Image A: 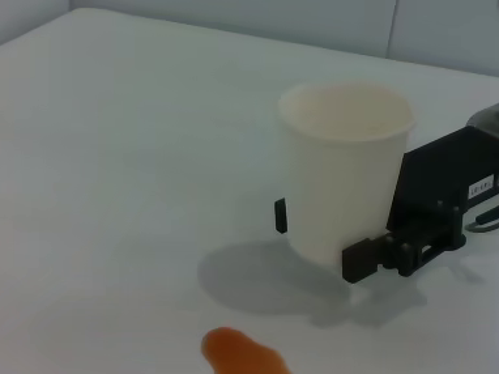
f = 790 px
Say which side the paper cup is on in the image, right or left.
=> Right
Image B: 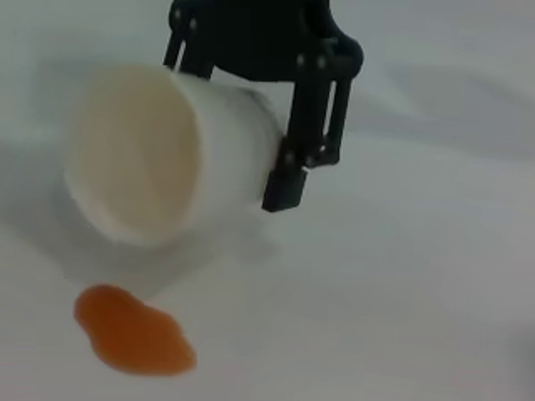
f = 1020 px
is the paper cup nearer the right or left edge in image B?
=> Left
